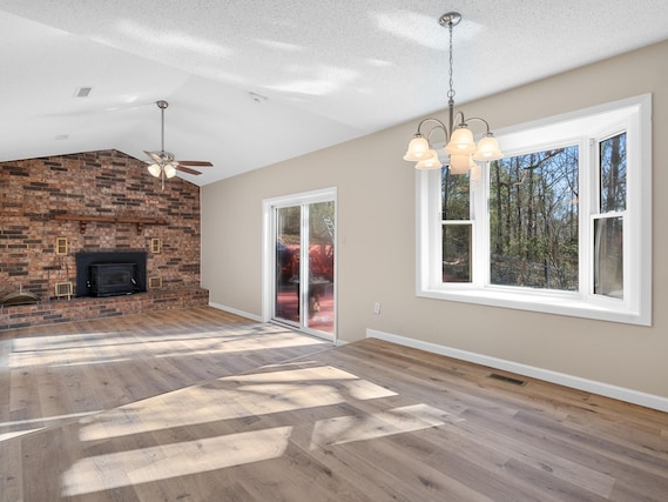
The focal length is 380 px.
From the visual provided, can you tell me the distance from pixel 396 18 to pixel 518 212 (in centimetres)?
221

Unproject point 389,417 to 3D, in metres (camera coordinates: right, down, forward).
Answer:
(0.36, 1.07, 2.43)

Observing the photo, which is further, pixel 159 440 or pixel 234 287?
pixel 234 287

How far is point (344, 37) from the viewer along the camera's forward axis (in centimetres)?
241

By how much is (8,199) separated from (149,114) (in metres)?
3.05

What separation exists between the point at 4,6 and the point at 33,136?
375cm

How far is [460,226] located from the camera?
3.89 m

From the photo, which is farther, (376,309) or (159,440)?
(376,309)

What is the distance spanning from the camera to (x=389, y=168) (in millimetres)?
4169

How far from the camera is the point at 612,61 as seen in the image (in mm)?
2587

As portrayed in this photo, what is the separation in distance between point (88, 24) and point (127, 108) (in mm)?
2953

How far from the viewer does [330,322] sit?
531 cm

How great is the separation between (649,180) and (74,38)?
4181mm

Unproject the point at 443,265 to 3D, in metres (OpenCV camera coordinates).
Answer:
(1.15, 0.15, 3.98)

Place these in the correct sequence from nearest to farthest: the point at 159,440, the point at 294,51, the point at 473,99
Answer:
1. the point at 159,440
2. the point at 294,51
3. the point at 473,99

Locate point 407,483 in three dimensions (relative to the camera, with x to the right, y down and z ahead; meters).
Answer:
(0.35, 1.09, 1.79)

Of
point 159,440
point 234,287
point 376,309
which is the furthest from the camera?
point 234,287

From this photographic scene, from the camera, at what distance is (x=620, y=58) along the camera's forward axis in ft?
8.38

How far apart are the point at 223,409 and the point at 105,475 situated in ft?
2.59

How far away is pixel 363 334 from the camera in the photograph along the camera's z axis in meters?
4.54

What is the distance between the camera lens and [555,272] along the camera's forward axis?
3.33 meters

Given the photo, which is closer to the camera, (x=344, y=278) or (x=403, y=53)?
(x=403, y=53)

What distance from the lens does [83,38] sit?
9.69 feet
